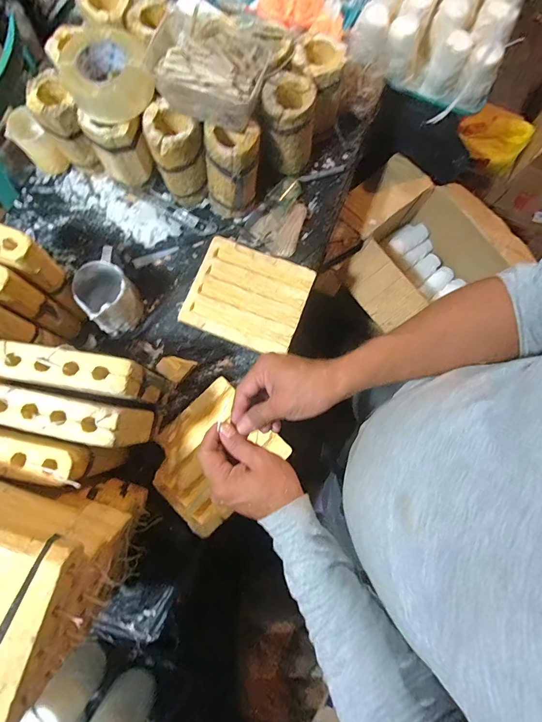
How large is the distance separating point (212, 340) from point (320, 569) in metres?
0.431

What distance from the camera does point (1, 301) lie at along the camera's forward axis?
0.483 meters

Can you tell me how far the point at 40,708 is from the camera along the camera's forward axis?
436 mm

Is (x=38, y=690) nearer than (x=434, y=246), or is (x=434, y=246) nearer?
(x=38, y=690)

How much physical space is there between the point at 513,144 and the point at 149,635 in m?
1.626

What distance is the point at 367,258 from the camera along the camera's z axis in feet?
2.851

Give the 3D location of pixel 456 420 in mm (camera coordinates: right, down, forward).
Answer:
(144, 46, 277)

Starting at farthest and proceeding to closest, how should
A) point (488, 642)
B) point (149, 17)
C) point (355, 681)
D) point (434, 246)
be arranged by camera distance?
point (434, 246)
point (149, 17)
point (355, 681)
point (488, 642)

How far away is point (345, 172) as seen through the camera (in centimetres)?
72.7

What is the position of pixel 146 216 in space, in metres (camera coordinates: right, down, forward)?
(-0.243, -0.282, 0.693)

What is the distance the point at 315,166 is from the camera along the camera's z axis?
0.733 metres

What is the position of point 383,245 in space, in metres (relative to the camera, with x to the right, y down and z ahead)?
(0.310, -0.319, 0.982)

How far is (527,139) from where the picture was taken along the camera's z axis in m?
1.157

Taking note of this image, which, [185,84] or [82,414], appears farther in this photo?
[185,84]

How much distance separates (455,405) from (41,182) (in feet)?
2.781

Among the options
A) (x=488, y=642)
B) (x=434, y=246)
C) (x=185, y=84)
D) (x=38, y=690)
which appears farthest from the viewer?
(x=434, y=246)

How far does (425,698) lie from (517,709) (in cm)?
17.5

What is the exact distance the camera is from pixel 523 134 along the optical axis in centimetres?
115.9

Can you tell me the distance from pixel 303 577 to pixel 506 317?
0.333 m

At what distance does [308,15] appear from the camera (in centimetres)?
76.8

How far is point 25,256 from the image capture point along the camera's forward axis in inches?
19.31

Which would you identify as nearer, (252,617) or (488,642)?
(488,642)

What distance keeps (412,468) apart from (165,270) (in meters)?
0.577
